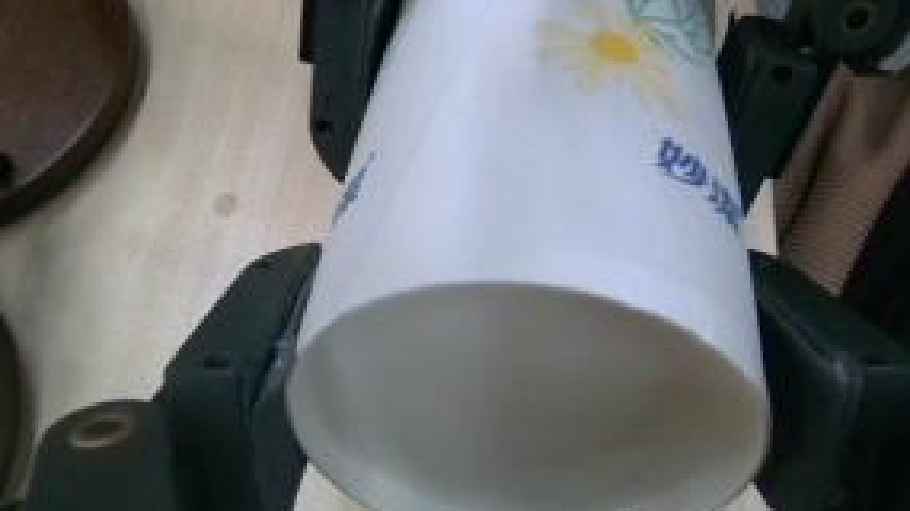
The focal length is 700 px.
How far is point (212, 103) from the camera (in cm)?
19.3
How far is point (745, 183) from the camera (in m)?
0.112
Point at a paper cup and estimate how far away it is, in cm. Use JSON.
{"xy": [528, 391], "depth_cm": 6.6}
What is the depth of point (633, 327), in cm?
5.8
